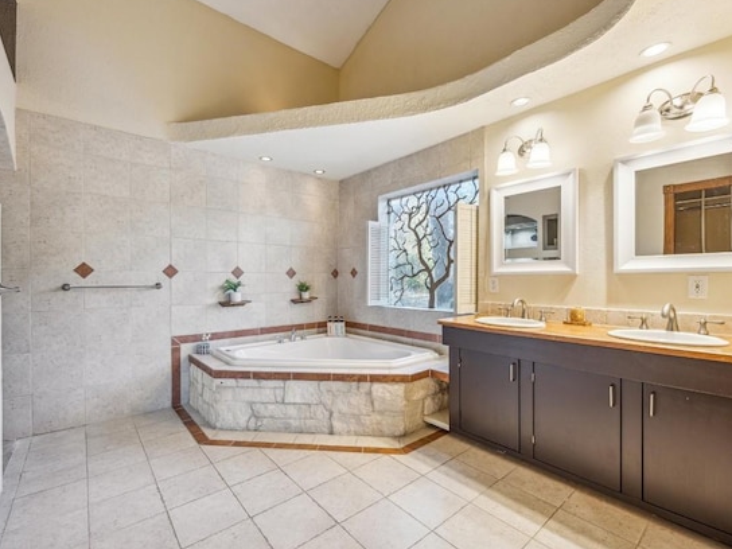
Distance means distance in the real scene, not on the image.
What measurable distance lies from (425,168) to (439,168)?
0.16 m

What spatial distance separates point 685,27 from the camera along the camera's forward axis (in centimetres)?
180

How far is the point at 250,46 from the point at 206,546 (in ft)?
13.5

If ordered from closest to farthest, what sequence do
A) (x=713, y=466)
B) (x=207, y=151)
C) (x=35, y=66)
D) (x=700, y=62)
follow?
(x=713, y=466)
(x=700, y=62)
(x=35, y=66)
(x=207, y=151)

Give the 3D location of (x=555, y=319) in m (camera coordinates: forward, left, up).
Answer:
(2.50, -1.33, -0.32)

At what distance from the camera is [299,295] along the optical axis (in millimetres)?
3971

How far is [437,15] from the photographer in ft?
9.98

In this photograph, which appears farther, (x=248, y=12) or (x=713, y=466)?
(x=248, y=12)

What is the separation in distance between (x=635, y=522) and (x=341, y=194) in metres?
3.76

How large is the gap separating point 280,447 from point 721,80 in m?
3.37

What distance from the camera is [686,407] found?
1.65 meters

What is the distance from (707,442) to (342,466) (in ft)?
6.02

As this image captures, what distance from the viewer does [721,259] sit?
1.88 meters

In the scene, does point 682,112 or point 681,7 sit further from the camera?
point 682,112

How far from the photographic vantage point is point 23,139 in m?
2.44

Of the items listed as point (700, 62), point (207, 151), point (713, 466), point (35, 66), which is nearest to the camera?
point (713, 466)

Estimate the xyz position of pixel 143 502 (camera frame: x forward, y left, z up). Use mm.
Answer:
(1792, 1209, -1234)

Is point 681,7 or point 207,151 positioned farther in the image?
point 207,151

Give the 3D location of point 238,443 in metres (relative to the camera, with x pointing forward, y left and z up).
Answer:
(2.45, 0.93, -1.23)

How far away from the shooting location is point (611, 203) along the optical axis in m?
2.26

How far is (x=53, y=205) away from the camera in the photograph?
255cm

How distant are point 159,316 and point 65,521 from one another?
66.5 inches

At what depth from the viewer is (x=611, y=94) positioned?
226cm
